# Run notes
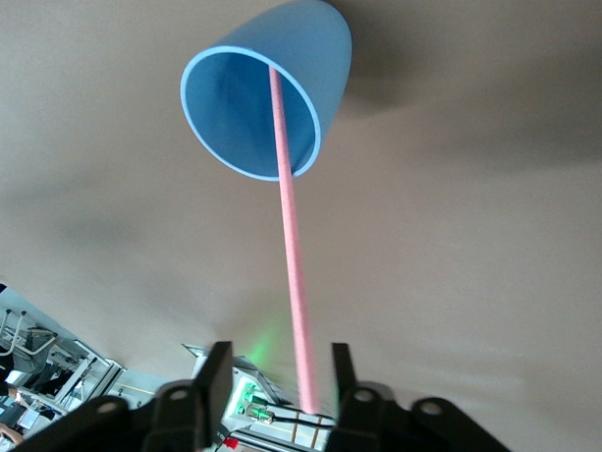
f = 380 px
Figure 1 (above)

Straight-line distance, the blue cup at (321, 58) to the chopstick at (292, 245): 103 mm.
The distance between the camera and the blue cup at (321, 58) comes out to 192 mm.
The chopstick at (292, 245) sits 150 mm from the camera.
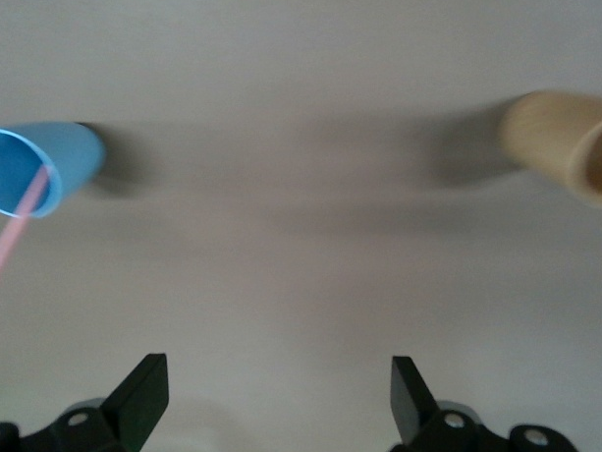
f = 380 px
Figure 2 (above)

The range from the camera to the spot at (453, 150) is 409 mm.
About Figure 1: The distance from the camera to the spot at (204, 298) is 632 mm.
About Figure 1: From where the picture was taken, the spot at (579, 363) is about 394 mm away.
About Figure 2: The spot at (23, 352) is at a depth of 545 mm.
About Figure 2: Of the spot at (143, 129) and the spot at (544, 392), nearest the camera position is the spot at (143, 129).
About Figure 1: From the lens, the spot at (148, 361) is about 1112 mm away.
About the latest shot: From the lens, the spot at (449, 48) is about 368 mm away.
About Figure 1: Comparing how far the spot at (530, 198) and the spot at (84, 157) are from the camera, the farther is the spot at (84, 157).
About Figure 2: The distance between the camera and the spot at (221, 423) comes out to 595 mm.
